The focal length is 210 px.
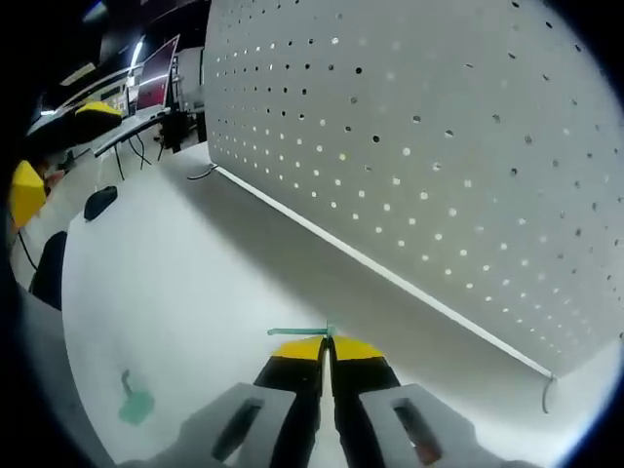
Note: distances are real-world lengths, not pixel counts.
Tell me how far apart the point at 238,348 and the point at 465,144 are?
0.735ft

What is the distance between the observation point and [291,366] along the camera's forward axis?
2.81 inches

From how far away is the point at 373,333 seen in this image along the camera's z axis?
0.164 m

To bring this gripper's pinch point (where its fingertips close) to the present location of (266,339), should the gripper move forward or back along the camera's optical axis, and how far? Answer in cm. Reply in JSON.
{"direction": "forward", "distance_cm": 2.2}

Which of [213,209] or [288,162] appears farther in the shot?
[213,209]

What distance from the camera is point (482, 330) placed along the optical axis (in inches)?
6.22

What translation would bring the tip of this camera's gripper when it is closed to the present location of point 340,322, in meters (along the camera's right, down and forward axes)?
(0.002, 0.017, 0.042)

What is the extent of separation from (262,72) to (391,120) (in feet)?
0.501

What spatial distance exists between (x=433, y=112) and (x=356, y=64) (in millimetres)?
68

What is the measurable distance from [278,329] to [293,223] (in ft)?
0.436

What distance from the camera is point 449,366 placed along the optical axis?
140 millimetres

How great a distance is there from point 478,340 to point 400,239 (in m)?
0.148

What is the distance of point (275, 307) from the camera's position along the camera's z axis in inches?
6.79

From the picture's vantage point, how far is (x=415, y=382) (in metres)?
0.131

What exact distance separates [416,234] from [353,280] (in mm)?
78

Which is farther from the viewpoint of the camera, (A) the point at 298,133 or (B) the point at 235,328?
(A) the point at 298,133

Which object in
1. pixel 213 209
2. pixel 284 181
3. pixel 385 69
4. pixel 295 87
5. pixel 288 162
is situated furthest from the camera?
pixel 213 209

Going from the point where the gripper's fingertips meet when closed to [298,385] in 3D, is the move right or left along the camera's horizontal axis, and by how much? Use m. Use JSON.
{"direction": "left", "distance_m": 0.021}

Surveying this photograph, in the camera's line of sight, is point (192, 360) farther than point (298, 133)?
No

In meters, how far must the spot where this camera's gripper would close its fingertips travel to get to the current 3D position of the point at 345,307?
0.054

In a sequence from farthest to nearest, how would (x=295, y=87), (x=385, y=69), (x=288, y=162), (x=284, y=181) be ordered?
(x=284, y=181) > (x=288, y=162) > (x=295, y=87) > (x=385, y=69)

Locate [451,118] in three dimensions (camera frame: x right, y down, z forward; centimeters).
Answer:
(8.2, -7.8, 9.7)

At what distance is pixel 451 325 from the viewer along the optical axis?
17.1 centimetres

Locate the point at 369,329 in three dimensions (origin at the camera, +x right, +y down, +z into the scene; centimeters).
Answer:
(3.9, 7.9, 16.7)

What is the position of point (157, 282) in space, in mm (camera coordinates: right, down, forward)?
(-180, 46, 164)

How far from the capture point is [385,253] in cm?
19.6

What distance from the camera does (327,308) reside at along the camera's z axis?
17.8 cm
